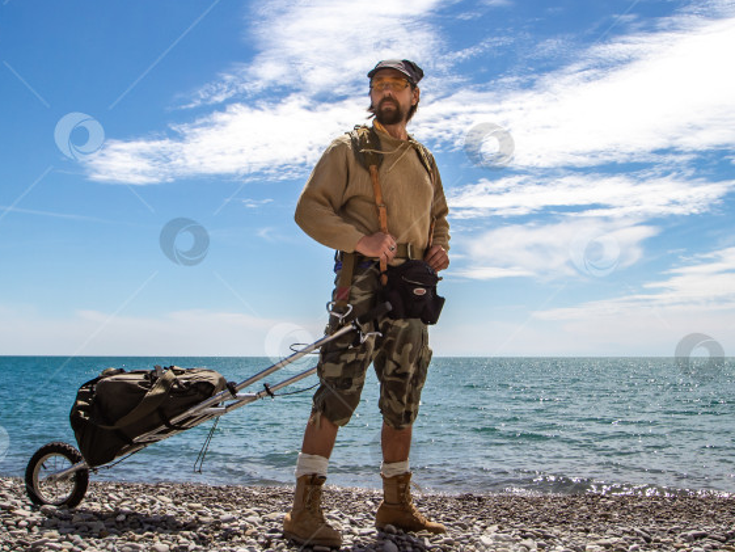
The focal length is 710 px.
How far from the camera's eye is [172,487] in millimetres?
8611

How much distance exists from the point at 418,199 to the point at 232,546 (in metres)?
2.54

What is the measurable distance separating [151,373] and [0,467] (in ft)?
25.9

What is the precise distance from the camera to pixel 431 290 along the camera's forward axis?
181 inches

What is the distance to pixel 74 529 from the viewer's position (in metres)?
4.84

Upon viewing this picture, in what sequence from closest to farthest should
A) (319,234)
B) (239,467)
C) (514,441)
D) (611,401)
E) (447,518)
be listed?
1. (319,234)
2. (447,518)
3. (239,467)
4. (514,441)
5. (611,401)

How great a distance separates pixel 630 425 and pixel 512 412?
5.97 metres

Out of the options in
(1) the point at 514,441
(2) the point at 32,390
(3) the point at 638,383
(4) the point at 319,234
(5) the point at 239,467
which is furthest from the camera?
(3) the point at 638,383

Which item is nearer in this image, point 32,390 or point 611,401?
point 611,401

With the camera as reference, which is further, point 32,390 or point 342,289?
point 32,390

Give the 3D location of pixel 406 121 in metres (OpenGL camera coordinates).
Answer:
(0.27, 1.06, -4.88)

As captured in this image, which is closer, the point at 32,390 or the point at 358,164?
the point at 358,164

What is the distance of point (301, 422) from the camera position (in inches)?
894

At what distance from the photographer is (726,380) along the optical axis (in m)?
77.4

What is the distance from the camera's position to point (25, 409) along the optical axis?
106 feet

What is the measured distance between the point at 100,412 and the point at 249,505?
6.44 ft

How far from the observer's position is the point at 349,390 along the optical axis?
175 inches

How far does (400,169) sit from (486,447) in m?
12.3

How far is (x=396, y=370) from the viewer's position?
464cm

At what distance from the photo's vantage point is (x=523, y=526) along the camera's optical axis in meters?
5.63

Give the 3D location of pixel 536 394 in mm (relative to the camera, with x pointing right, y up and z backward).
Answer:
(10429, -7267, -44247)

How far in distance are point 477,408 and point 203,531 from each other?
26.9 meters

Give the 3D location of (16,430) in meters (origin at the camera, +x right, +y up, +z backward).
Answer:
(-10.42, -4.59, -21.24)
